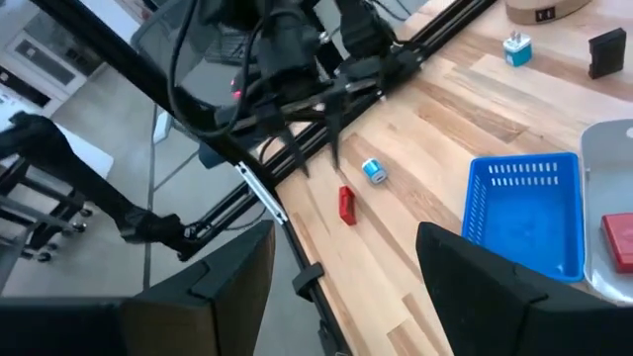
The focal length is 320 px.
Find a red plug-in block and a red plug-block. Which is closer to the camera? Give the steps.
Red plug-in block: pixel (346, 194), depth ≈ 55.9 cm
Red plug-block: pixel (616, 222), depth ≈ 33.3 cm
Comparison: 33.3 < 55.9
Closer: red plug-block
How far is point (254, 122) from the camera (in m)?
0.360
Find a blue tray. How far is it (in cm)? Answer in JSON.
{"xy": [524, 203], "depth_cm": 42.0}
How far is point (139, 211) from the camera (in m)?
0.679
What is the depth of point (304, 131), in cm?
76.0
